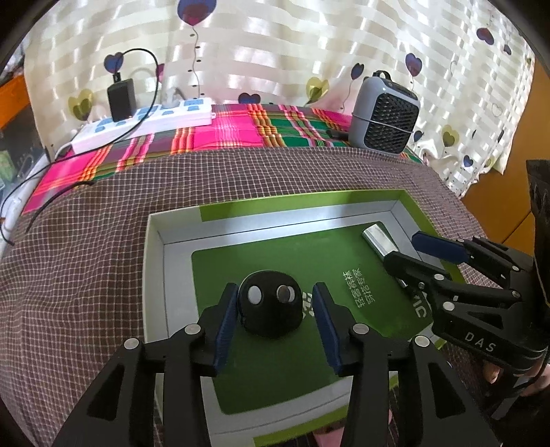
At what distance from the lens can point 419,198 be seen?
26.2 centimetres

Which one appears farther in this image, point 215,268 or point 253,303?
point 215,268

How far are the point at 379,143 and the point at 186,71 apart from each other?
358mm

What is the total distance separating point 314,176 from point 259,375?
210 millimetres

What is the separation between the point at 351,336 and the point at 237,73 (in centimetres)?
42.5

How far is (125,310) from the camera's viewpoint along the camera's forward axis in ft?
0.375

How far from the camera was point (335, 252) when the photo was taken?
0.172 metres

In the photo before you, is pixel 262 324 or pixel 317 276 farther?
pixel 317 276

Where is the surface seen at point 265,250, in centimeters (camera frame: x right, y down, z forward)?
(-0.7, 1.3, 16.3)

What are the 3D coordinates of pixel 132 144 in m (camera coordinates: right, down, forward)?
(-0.210, -0.132, 0.243)

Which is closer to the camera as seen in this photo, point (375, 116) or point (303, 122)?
point (375, 116)

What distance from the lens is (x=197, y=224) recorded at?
0.149 meters

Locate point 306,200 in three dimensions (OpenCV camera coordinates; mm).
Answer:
(25, -26, 165)

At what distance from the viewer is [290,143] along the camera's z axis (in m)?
0.283

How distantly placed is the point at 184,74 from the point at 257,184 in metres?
0.286

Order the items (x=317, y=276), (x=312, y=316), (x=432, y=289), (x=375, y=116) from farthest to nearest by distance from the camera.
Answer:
(x=375, y=116) > (x=317, y=276) > (x=312, y=316) > (x=432, y=289)

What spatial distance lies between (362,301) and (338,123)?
0.367m

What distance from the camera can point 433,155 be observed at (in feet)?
1.772

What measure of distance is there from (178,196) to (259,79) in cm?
30.4

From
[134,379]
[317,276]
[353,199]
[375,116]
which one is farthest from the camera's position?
[375,116]

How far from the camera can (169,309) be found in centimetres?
12.2

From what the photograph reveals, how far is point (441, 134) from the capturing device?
47.0cm

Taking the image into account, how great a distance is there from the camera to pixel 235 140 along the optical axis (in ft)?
0.862
